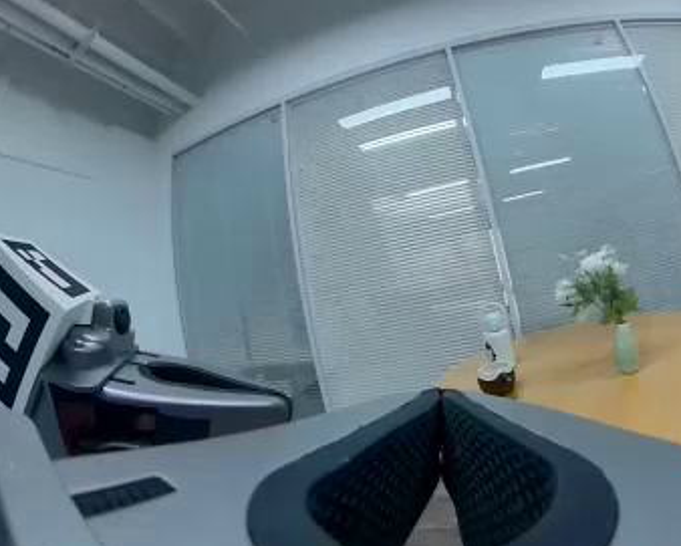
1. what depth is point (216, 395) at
16.4 centimeters.
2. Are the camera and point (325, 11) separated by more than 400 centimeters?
No.
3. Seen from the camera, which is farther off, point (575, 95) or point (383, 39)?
Point (383, 39).
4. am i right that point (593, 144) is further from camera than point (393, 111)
No.
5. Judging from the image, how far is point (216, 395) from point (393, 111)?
173.7 centimeters.
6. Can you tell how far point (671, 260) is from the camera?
90.7 centimeters.
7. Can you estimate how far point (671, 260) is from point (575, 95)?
103.9 centimeters.
